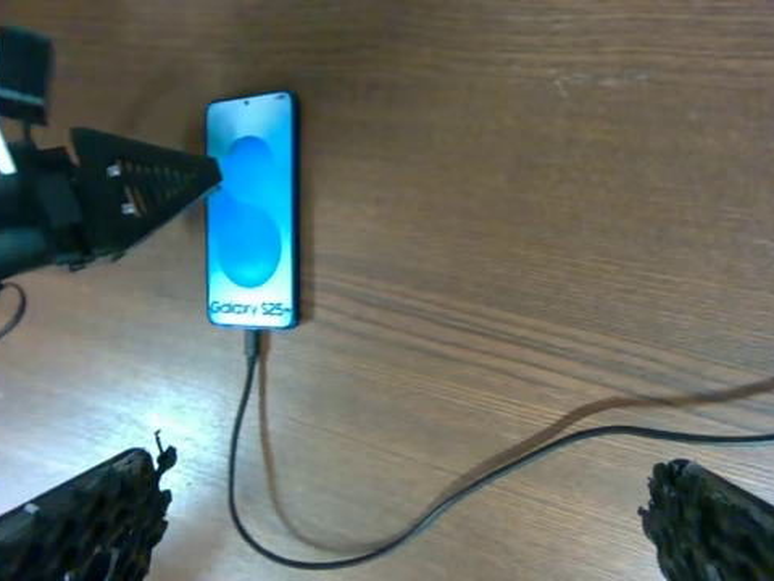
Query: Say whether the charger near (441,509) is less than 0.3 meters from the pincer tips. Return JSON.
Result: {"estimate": true}
